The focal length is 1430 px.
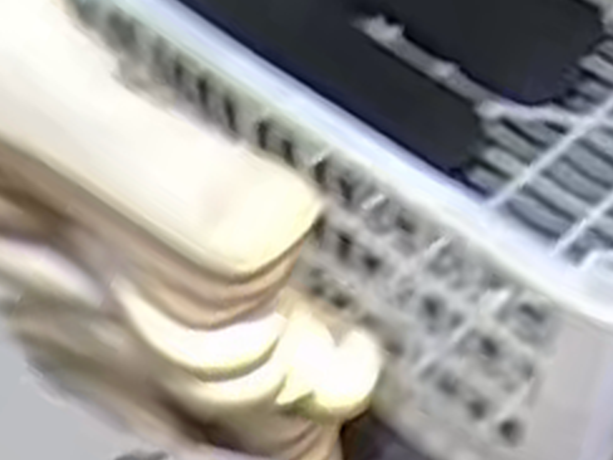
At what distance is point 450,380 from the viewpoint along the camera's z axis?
60.7 centimetres

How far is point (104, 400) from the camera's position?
59.6cm

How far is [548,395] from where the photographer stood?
542mm

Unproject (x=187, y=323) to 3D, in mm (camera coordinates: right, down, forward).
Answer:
(-42, 32, 513)

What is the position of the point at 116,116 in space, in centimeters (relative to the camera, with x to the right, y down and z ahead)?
(-6.9, -4.1, 52.9)

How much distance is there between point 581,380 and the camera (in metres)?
0.532

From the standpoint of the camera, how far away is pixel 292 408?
559 mm

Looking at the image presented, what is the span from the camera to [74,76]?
1.768ft

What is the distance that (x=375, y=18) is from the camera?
783mm

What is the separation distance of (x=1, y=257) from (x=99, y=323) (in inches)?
1.85

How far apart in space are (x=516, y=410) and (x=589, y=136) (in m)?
0.196

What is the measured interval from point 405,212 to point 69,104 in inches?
5.09

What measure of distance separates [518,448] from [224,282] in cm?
15.7

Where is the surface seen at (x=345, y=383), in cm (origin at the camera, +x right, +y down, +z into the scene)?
(1.5, 5.9, 56.2)

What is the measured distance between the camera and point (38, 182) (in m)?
0.525

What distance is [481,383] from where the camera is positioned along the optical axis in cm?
58.8

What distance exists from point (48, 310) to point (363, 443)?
138 millimetres
